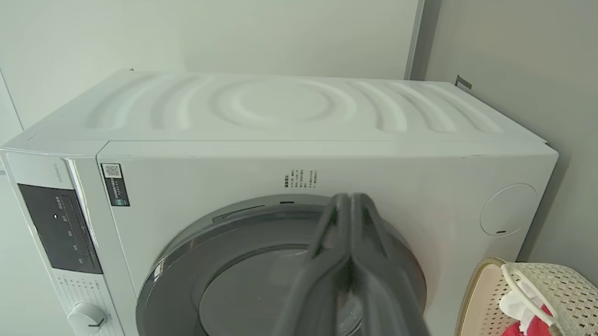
<question>camera to point column 254, row 236 distance pls
Use meters.</question>
<answer>0.522 meters</answer>
<question>How far off is point column 264, row 7 from point column 462, row 210 (meters)?</question>
<answer>0.742 meters</answer>
<question>Range to point column 99, row 70 (meters)?</question>
<answer>1.012 meters</answer>
